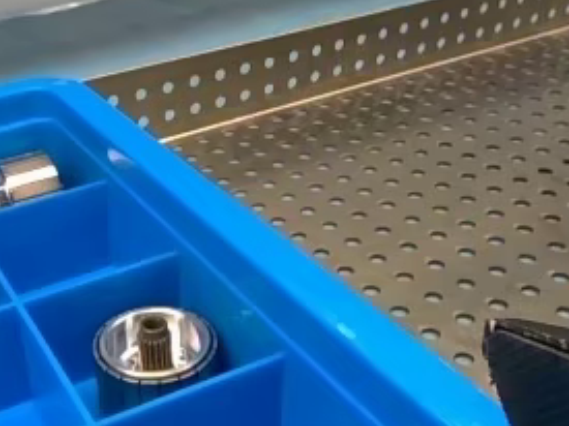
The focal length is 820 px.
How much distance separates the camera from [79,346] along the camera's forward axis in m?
0.231

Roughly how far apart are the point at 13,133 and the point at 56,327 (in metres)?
0.112

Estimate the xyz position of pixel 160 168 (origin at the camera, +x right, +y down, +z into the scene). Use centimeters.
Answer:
(-3.9, -1.4, 25.5)

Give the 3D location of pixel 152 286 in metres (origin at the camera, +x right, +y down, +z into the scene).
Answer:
(-0.039, 0.022, 0.239)

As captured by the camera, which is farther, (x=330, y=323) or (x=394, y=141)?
(x=394, y=141)

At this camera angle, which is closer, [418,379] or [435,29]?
[418,379]

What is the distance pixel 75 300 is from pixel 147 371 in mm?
31

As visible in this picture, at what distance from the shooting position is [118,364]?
21.4cm

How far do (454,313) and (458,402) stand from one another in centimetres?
14.2

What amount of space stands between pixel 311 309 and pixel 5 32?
0.451 meters

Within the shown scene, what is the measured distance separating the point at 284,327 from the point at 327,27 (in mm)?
322

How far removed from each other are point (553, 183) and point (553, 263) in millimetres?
76

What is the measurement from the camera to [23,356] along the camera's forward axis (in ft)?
0.731

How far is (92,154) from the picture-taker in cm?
29.0

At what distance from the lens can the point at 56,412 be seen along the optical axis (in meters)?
0.204

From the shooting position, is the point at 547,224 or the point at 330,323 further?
the point at 547,224

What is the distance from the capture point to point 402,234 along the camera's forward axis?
1.157 ft

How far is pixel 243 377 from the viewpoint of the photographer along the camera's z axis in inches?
7.74

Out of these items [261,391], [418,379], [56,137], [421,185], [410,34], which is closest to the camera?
[418,379]

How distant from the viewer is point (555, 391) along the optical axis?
93 mm

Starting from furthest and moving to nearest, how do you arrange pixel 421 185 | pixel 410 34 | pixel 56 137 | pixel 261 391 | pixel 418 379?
pixel 410 34
pixel 421 185
pixel 56 137
pixel 261 391
pixel 418 379

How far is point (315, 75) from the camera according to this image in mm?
495

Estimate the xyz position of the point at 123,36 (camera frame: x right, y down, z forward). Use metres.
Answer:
(-0.110, -0.121, 0.556)
